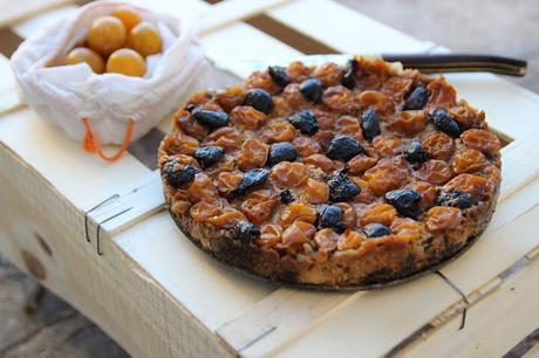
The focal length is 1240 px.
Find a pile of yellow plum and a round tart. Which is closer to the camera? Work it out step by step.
Pile of yellow plum: pixel (118, 43), depth ≈ 112.3 cm
Round tart: pixel (332, 172), depth ≈ 97.7 cm
Depths: 97.7 < 112.3
Closer: round tart
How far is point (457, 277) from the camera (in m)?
0.928
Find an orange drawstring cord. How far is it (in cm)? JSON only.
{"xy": [96, 145], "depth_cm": 107.8}
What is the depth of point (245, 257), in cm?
91.3
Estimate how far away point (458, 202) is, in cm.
92.6
